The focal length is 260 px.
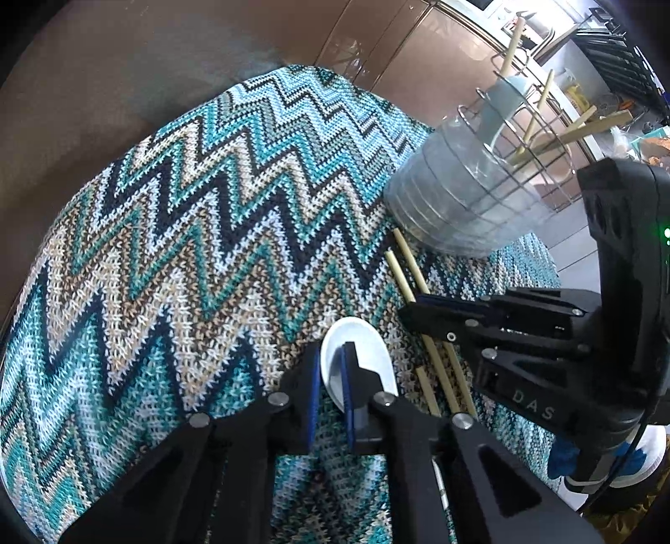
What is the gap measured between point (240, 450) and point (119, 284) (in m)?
0.096

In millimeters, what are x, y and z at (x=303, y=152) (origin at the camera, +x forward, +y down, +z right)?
(179, -99, -21)

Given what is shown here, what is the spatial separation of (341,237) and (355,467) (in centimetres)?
13.2

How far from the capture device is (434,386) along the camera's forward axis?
14.3cm

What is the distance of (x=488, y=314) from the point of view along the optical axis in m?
0.127

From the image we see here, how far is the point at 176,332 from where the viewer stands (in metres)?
0.097

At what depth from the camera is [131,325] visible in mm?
89

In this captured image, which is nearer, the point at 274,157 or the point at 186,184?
the point at 186,184

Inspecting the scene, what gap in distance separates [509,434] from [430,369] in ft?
0.396

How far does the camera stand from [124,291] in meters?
0.092

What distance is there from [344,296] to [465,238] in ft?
0.357

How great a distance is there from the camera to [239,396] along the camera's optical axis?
0.325 feet

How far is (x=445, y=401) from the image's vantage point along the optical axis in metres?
0.141

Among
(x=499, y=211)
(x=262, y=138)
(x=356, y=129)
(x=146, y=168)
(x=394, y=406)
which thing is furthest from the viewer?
(x=356, y=129)

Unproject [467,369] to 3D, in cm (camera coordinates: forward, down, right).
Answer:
(16.0, 6.3, 9.9)

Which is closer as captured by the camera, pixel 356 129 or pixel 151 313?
pixel 151 313

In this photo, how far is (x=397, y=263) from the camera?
0.539ft

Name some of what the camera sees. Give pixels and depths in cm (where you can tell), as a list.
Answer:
- white ceramic spoon [369, 351]: 12.5 cm
- wire utensil holder [456, 209]
- brown tabletop [125, 62]
- zigzag knitted mat [188, 230]: 11.8 cm
